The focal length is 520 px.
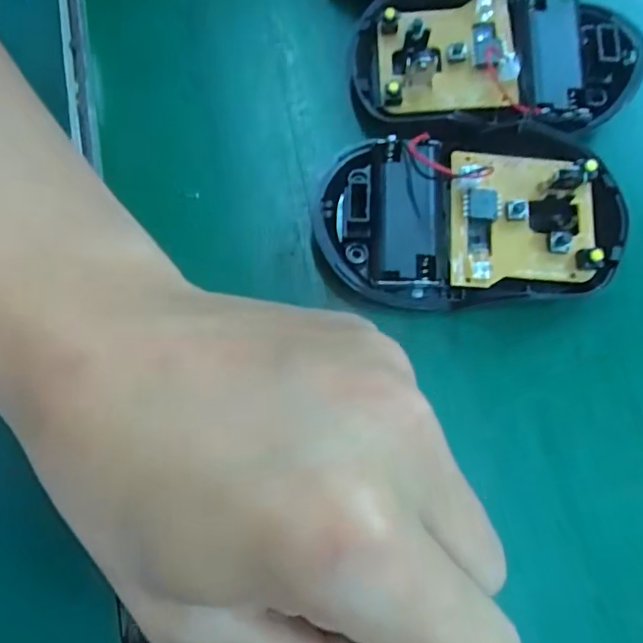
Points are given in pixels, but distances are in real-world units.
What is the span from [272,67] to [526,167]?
131mm

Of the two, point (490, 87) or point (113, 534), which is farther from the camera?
point (490, 87)

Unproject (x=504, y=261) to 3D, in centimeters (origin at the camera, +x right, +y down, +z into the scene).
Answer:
(5.7, -1.9, 16.0)

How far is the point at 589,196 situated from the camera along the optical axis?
169mm

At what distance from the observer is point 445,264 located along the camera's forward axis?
158 millimetres

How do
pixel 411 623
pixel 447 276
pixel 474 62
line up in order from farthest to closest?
pixel 474 62 > pixel 447 276 > pixel 411 623

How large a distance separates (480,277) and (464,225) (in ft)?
0.058

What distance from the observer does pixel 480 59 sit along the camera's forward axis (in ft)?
0.580

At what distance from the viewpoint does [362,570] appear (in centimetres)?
7.9

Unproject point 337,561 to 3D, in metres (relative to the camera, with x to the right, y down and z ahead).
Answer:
(0.002, 0.036, 0.078)

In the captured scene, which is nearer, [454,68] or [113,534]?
[113,534]

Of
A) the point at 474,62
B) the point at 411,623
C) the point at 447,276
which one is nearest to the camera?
the point at 411,623

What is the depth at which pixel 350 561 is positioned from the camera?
0.257 feet

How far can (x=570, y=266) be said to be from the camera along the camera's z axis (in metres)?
0.162

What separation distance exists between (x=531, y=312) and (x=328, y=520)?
0.379ft

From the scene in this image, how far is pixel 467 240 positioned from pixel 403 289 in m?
0.026

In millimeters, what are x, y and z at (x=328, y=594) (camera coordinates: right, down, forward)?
(1, 42, 80)

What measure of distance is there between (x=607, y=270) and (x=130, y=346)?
0.141 m

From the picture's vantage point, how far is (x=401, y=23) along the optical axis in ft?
0.601

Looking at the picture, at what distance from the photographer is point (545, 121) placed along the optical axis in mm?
168

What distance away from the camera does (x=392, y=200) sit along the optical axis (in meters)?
0.165

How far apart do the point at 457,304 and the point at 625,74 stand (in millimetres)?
102
